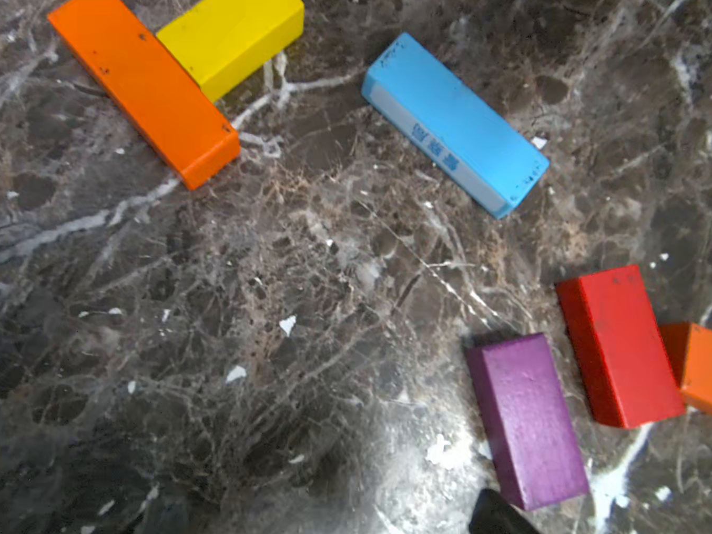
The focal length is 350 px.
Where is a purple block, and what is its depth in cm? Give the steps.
Pixel: (524, 421)
Opposite edges: (485, 432), (567, 408)
Apparent size = √((567 - 485)² + (432 - 408)²) = 85 px
Physical size ≈ 3.3 cm
Distance = focal length × physical size / apparent size = 350 × 3.3 / 85 = 13.6 cm
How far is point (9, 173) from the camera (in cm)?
15.0
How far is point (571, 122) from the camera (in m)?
0.179
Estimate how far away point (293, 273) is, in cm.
15.4
